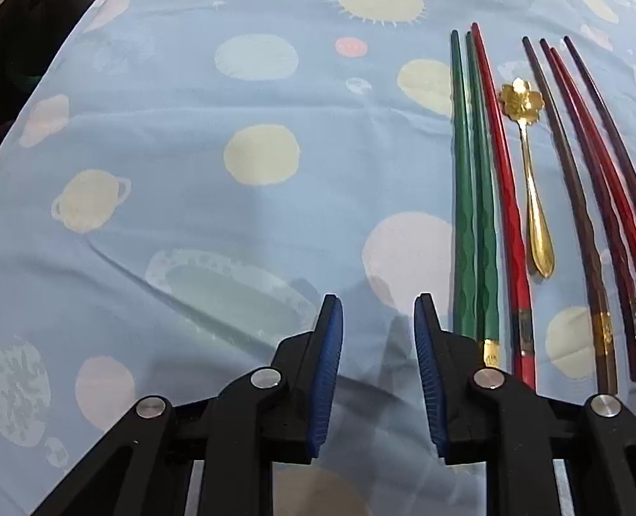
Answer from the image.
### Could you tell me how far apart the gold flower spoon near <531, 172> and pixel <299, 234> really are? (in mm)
121 millimetres

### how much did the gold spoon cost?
can't tell from the photo

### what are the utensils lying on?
they're on a light blue cloth printed with planets and pale round spots.

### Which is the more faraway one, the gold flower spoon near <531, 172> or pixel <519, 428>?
the gold flower spoon near <531, 172>

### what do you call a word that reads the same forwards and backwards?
it's called a palindrome, like "level".

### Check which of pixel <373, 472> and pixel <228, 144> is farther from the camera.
pixel <228, 144>

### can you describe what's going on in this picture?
a black two-fingered gripper with blue pads reaches in from the bottom of the frame, with its jaws open. on the right, several green, red and brown chopsticks are laid out with a gold spoon among them. the left side is mostly empty patterned fabric.

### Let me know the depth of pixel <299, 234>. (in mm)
158 millimetres

